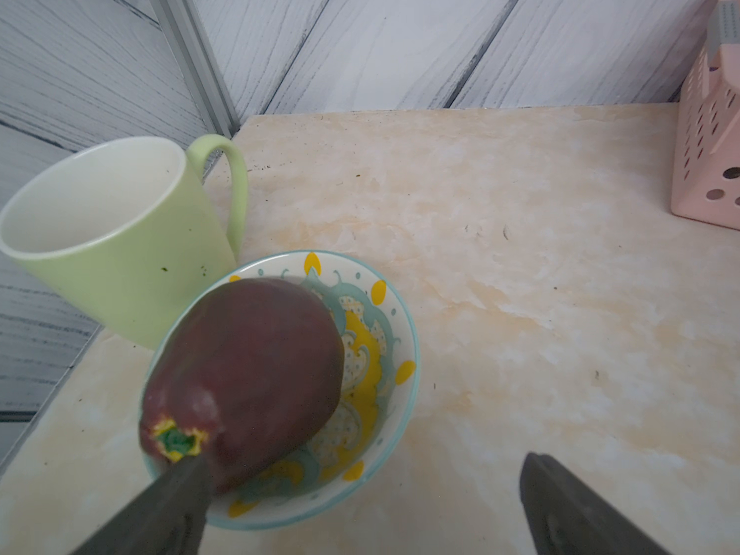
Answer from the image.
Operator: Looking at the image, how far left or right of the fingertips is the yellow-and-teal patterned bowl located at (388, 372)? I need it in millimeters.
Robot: That's 18 mm to the right.
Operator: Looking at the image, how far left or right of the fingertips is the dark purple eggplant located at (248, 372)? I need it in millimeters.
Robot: That's 33 mm to the left.
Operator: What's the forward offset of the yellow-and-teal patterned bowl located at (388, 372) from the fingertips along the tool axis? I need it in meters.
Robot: About 0.054 m along the axis.
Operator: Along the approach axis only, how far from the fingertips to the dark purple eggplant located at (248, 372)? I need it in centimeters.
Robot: 2.0 cm or so.
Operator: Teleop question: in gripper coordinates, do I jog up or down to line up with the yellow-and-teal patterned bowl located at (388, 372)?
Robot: You'd move down.
